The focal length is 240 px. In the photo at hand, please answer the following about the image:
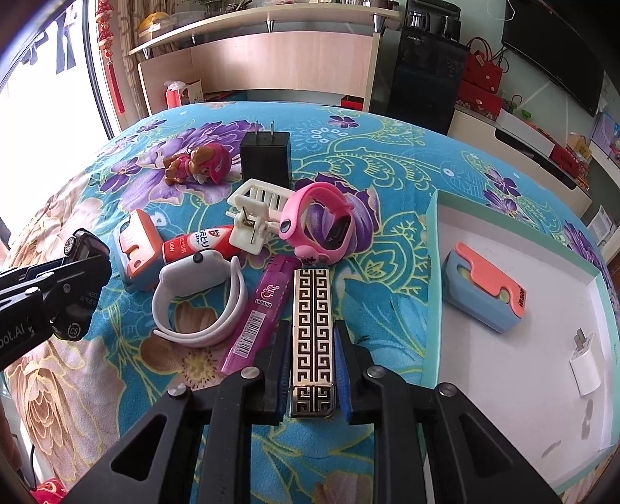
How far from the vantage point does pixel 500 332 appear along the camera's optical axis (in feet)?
0.383

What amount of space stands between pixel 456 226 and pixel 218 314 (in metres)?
0.202

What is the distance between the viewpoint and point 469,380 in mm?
106

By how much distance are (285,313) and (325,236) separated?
6.9 cm

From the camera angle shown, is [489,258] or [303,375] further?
[489,258]

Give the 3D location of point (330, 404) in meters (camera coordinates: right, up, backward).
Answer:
(0.010, -0.060, -0.091)

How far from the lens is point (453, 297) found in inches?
5.04

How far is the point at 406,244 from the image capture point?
17.1cm

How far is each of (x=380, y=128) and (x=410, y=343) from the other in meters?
0.289

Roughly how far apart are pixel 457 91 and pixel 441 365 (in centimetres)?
124.5

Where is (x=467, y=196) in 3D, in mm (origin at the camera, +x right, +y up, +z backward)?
(176, 78, -213)

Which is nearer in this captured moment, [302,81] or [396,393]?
[396,393]

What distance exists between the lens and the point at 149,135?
0.299m

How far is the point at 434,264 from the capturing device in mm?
129

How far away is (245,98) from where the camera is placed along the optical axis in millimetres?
1385

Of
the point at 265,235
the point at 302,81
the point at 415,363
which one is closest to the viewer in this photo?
the point at 415,363

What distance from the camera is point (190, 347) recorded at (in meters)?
0.120

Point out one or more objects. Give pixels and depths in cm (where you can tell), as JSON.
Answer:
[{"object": "black-and-silver patterned lighter", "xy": [312, 337], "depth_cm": 10.8}, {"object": "teal tray", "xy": [435, 275], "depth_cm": 12.4}, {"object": "white watch", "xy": [197, 298], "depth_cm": 13.8}, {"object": "black charger", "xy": [266, 157], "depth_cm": 17.0}, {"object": "purple lighter", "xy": [258, 316], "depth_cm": 12.4}, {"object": "white plug", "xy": [585, 366]}]
